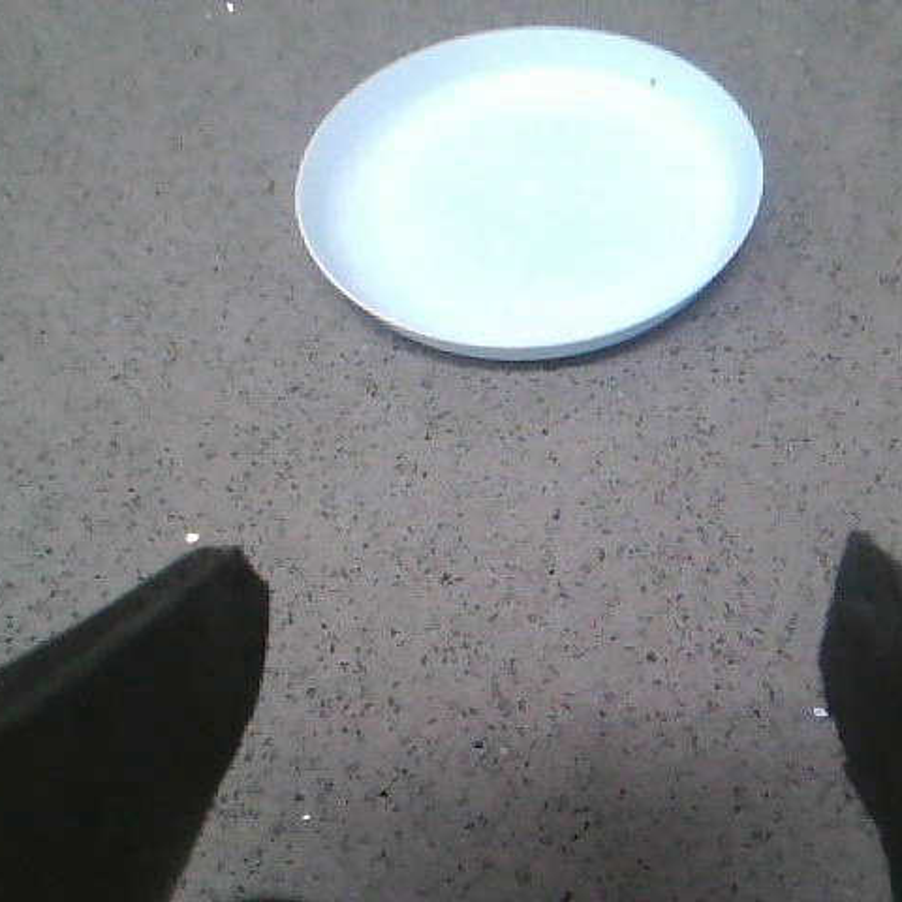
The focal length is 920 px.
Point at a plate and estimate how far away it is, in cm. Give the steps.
Pixel: (521, 192)
Endpoints: (295, 193), (760, 193)
Apparent size = 760 − 295 = 465 px
Actual size ≈ 18.1 cm
Distance = focal length × actual size / apparent size = 920 × 18.1 / 465 = 35.8 cm
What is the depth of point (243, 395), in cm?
33.4
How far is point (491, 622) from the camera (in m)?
0.28
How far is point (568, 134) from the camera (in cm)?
40.5
